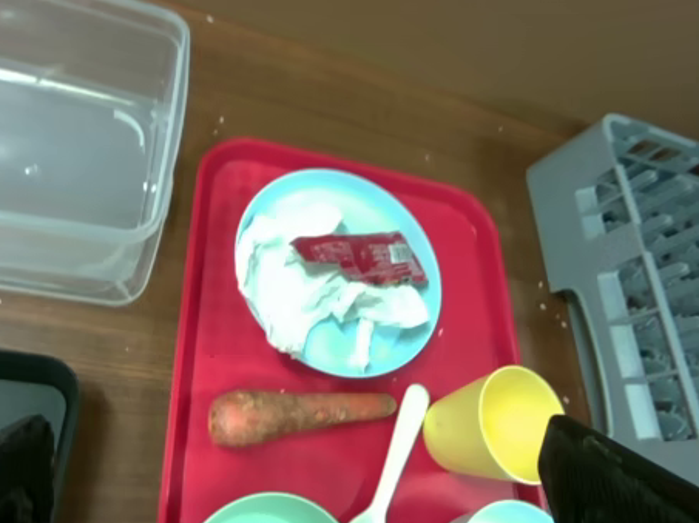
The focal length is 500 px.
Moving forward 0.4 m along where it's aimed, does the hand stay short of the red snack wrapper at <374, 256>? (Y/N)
N
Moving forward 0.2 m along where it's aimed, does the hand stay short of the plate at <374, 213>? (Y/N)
Y
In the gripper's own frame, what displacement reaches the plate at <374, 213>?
0.066 m right, then 0.090 m down, then 0.365 m forward
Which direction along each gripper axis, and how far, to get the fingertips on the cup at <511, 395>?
0.155 m right, then 0.178 m down, then 0.219 m forward
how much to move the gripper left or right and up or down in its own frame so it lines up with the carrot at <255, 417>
0.030 m left, then 0.160 m down
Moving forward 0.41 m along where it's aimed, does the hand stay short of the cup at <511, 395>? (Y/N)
N
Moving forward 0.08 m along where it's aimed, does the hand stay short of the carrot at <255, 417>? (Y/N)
Y
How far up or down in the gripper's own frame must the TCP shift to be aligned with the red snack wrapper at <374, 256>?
0.103 m down
